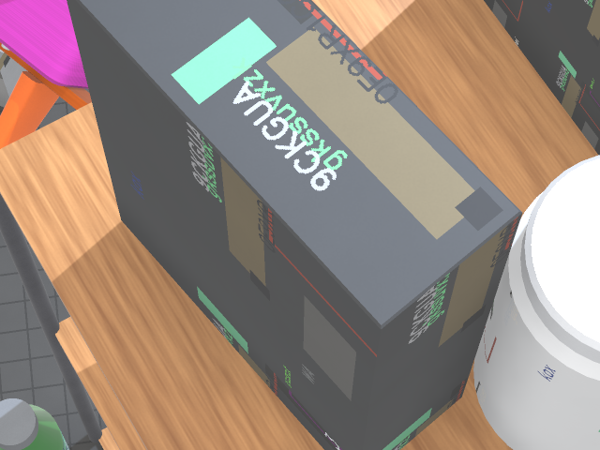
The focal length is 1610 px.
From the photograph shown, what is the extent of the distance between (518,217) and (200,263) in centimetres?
17.0

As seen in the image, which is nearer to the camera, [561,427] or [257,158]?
[257,158]

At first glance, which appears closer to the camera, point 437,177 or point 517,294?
point 437,177

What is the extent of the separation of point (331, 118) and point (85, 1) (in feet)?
0.30

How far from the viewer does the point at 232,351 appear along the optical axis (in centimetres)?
68.3

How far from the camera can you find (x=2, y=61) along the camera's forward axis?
3.846 feet

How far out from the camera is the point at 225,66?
51.5 cm

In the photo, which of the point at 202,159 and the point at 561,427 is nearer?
the point at 202,159

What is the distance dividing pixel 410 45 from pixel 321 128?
24.4cm

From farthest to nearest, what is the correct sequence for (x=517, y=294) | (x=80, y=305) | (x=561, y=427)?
(x=80, y=305) > (x=561, y=427) > (x=517, y=294)

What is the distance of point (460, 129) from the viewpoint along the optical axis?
28.51 inches

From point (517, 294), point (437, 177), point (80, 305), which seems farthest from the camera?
point (80, 305)

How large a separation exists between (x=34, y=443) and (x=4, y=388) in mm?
151

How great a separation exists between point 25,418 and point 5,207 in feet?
0.88

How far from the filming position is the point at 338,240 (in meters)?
0.49

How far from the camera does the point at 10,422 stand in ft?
3.26

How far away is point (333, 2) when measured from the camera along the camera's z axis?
29.52 inches

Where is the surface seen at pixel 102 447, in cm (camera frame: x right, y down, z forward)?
(-13.8, 15.6, 113.2)

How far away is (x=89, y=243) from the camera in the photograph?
70.2cm

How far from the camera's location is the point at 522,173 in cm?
71.6

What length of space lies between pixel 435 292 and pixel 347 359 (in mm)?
56

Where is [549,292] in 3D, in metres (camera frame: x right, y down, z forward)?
(0.084, 0.023, 0.540)

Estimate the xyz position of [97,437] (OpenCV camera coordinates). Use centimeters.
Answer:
(-14.1, 14.8, 112.5)
